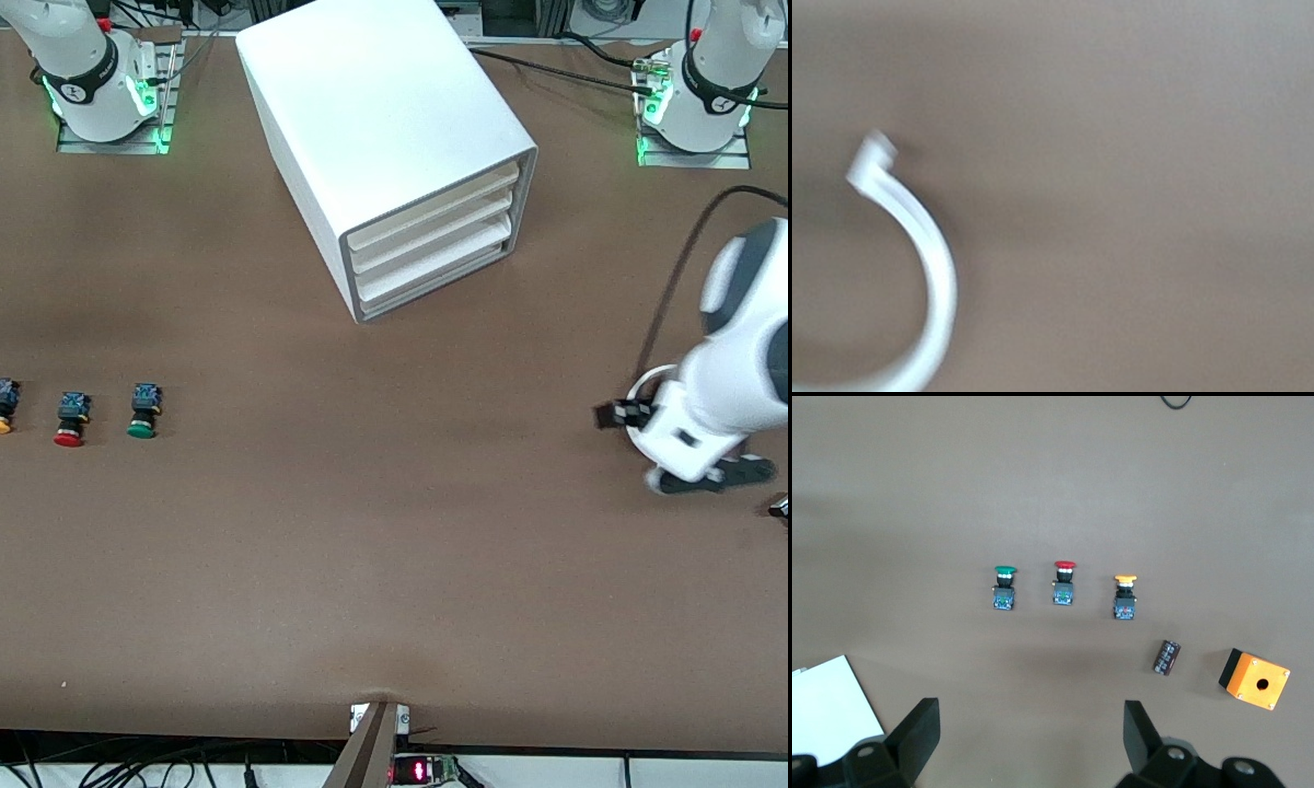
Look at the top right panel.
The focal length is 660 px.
Which one's further back, the surface at 1255,301 or the surface at 1039,29?
The surface at 1255,301
What's the spatial distance between the surface at 816,12 and the surface at 1039,29, in centimeters? A rough figure will do.
12 cm
Does the surface at 1145,46 fall at a range of less than 20 cm from the camera?
No
Find the depth of the surface at 816,12. Use centimeters. A rough figure will do.
33 cm
